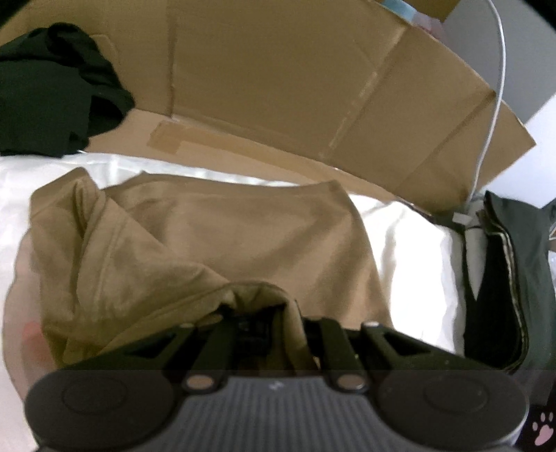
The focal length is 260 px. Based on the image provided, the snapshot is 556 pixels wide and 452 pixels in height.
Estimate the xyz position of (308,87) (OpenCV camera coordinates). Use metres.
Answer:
(0.036, -0.166, 0.236)

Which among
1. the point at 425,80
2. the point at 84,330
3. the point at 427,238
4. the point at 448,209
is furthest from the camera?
the point at 448,209

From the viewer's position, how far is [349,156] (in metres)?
0.311

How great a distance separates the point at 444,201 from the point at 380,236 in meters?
0.163

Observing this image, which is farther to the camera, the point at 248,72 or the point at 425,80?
the point at 248,72

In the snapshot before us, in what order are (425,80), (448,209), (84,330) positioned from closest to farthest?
(84,330) < (425,80) < (448,209)

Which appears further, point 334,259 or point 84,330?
point 334,259

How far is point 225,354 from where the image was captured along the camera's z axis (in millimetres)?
73

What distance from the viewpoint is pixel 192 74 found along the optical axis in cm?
23.7

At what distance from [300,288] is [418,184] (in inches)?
9.72

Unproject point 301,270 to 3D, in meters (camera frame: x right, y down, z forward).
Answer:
(0.022, 0.023, 0.216)

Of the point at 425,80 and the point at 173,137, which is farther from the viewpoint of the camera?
the point at 173,137

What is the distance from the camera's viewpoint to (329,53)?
195 mm

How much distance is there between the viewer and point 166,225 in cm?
18.9

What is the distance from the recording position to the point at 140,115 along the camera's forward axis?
0.281 meters

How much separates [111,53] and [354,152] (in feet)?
1.146

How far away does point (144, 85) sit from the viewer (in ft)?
0.833

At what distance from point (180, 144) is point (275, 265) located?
7.55 inches

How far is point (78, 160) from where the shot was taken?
0.202 m

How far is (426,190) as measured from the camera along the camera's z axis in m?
0.322

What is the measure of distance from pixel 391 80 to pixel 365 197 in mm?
144

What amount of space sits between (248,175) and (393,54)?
0.210m

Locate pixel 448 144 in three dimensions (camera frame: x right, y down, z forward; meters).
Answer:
(0.215, -0.122, 0.245)
